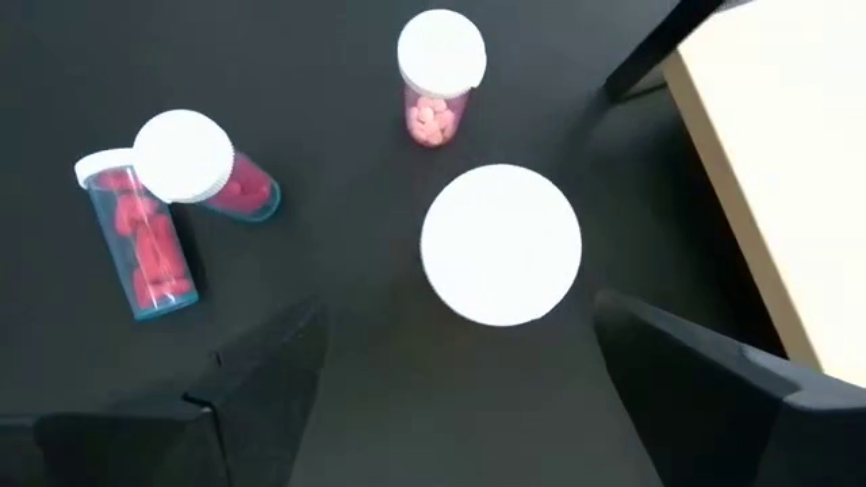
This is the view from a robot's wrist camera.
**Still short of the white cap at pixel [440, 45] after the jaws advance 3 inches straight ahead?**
Nope

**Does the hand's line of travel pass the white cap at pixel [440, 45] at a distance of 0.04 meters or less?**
Nope

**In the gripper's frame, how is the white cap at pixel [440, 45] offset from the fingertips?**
Left by 0.3 inches, up by 2.5 inches, forward by 1.9 inches

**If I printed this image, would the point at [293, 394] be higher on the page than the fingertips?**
Nope

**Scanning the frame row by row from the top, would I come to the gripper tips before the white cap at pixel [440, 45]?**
Nope

